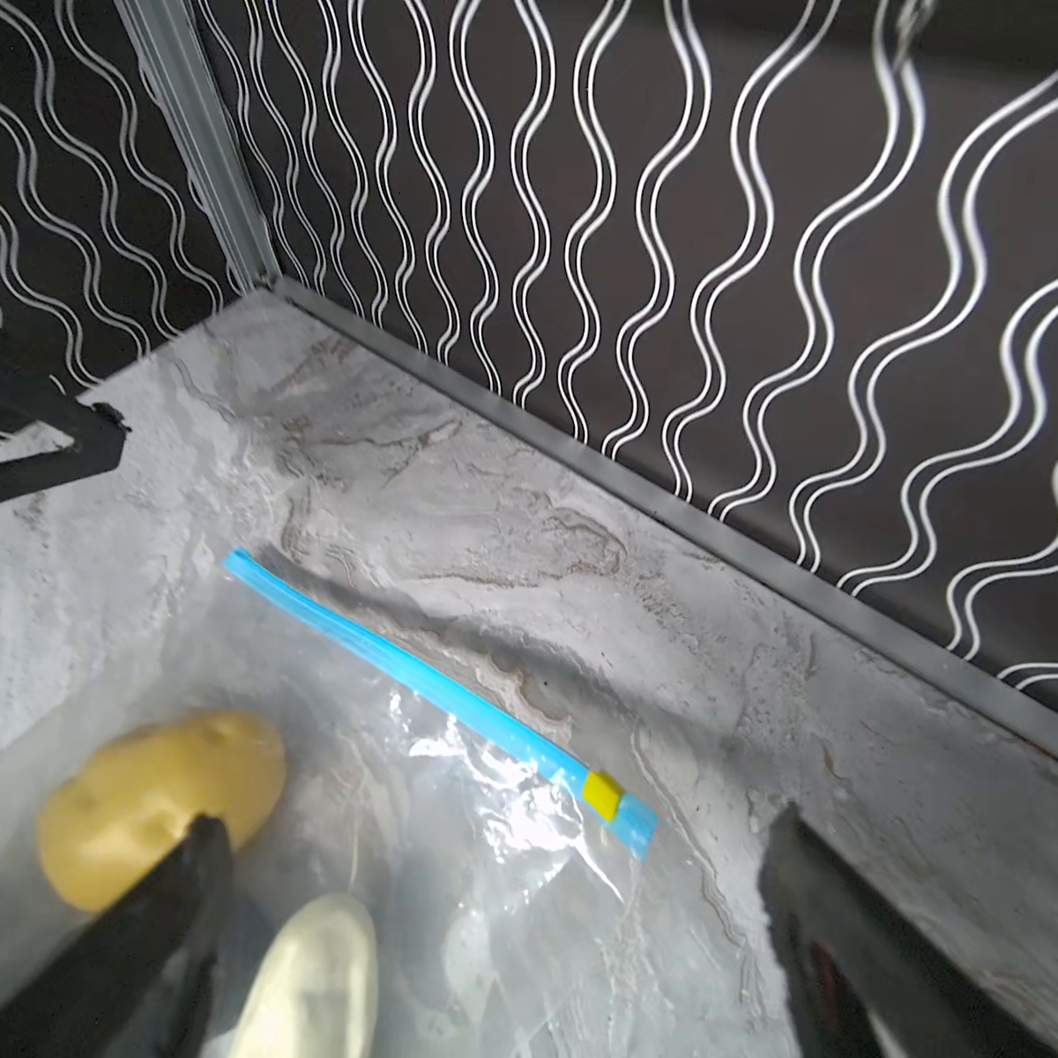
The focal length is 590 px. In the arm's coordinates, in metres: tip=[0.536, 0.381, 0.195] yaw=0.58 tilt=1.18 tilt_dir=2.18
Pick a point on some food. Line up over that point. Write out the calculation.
Food: pixel (202, 765)
Going straight down, the gripper lands at: (518, 972)
Offset right in the image ≈ -0.127 m
Offset up in the image ≈ 0.062 m
Image right, in the arm's axes = (cos(yaw), sin(yaw)) = (cos(0.58), sin(0.58)) = (0.836, 0.548)
Image up, in the arm's axes = (-sin(yaw), cos(yaw)) = (-0.548, 0.836)
Move = offset right * image right + offset up * image up = -0.127 * (0.836, 0.548) + 0.062 * (-0.548, 0.836) = (-0.140, -0.018) m
Target = tip + move = (0.536, 0.381) + (-0.140, -0.018) = (0.396, 0.363) m
Distance to move = sqrt((-0.140)^2 + (-0.018)^2) = 0.141 m
Lined up to begin with (within 0.02 m)? 0.141 >= 0.02, so no
